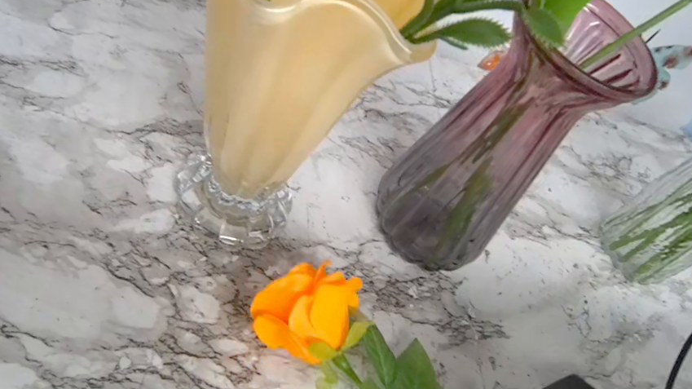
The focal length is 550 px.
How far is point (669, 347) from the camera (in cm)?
52.0
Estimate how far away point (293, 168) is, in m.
0.35
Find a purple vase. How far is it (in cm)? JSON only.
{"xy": [451, 188], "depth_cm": 40.1}
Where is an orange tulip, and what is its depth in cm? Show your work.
Pixel: (305, 304)
Endpoints: (259, 292), (349, 327)
Span in the image = √((349 - 259)² + (327 - 292)²) = 97 px
True span ≈ 5.8 cm
Distance from the camera = focal length × true span / span in the image = 550 × 5.8 / 97 = 32.9 cm
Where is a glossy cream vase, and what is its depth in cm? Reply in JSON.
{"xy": [299, 49], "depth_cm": 24.7}
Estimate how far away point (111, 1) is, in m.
0.50
